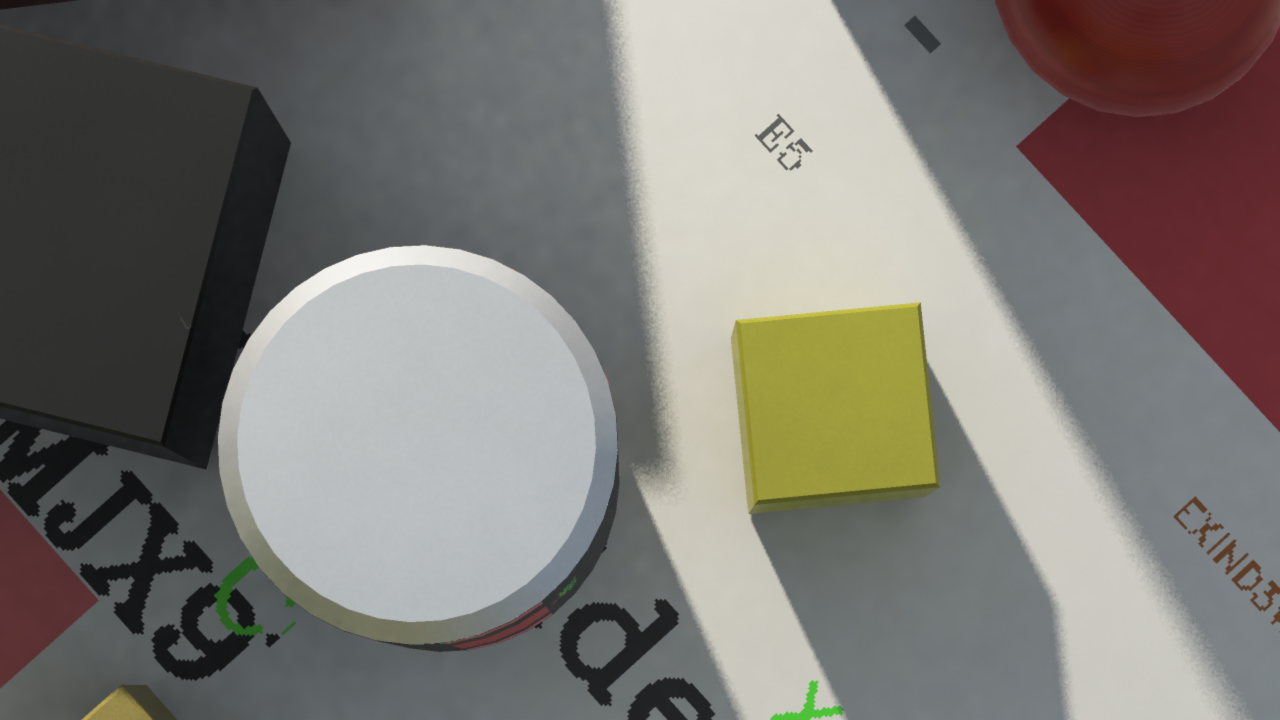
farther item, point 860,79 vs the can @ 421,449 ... Point 860,79.
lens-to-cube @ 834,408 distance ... 72 cm.
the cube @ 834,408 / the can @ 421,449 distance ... 11 cm.
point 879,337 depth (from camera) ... 72 cm.
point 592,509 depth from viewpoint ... 65 cm.
